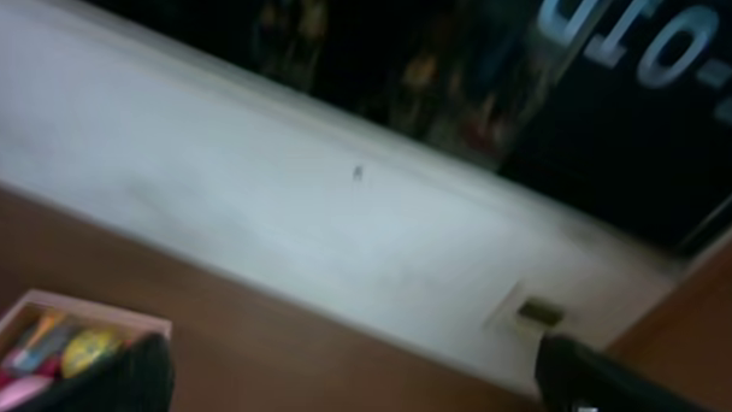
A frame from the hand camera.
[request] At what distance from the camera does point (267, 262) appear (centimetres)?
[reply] It's about 76.4 centimetres away.
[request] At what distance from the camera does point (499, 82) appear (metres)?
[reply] Close to 0.549 metres.
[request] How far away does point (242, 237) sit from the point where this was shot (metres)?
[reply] 0.743 metres or so.
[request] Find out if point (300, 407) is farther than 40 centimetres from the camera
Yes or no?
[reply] yes
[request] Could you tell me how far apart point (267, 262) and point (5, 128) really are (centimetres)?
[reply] About 53.2 centimetres.
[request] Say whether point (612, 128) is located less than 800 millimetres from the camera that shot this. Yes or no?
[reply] yes
